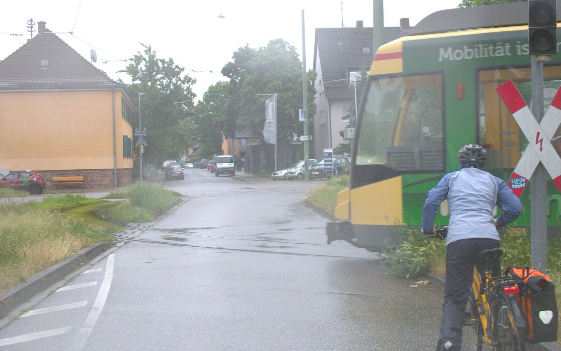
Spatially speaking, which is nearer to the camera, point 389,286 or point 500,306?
point 500,306

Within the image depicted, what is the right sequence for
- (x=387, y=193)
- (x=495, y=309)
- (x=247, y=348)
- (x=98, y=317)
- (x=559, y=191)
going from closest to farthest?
(x=495, y=309) < (x=247, y=348) < (x=98, y=317) < (x=559, y=191) < (x=387, y=193)

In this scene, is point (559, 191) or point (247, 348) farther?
point (559, 191)

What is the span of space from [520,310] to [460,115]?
21.8 feet

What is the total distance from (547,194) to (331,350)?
4.85m

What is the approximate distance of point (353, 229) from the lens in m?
13.3

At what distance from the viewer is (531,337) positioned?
19.7 feet

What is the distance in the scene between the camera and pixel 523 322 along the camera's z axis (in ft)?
19.6

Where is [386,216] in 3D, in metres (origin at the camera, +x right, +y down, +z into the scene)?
(1.40, 0.58, 12.96)

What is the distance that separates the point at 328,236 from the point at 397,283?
2.39 m

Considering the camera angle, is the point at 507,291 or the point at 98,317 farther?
the point at 98,317

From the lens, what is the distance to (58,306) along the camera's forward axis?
10352 millimetres

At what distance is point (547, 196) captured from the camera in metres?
11.8

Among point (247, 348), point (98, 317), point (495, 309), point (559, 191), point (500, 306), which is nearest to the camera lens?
point (500, 306)

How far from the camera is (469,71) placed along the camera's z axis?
40.2ft

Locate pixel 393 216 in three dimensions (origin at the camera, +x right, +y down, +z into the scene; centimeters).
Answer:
(148, 57, 1290)

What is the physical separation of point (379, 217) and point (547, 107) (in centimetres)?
258

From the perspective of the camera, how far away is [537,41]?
11911 millimetres

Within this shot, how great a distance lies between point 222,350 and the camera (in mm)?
7879

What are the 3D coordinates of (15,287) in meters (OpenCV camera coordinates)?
(-2.85, 1.24, 10.86)

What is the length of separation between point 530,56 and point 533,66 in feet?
0.44

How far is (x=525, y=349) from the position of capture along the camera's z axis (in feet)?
19.9

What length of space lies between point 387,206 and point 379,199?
0.14 m
